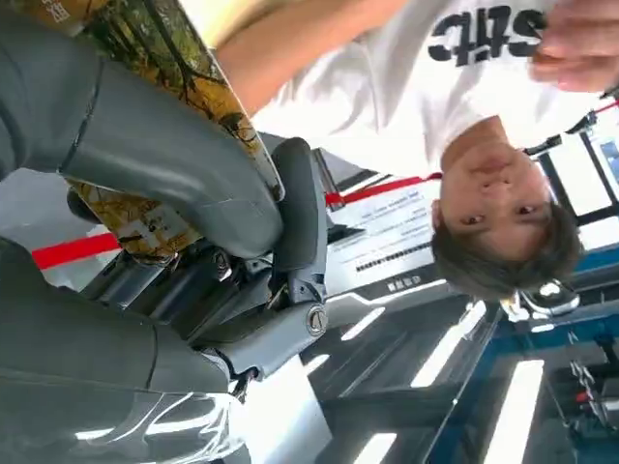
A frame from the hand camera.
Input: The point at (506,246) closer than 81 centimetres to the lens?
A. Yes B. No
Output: A.
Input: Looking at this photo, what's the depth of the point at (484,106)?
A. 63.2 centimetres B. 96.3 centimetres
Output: A.
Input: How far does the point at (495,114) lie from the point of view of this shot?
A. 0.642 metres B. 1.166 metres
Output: A.
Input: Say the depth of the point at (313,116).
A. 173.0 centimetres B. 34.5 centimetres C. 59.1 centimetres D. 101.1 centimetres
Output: C.
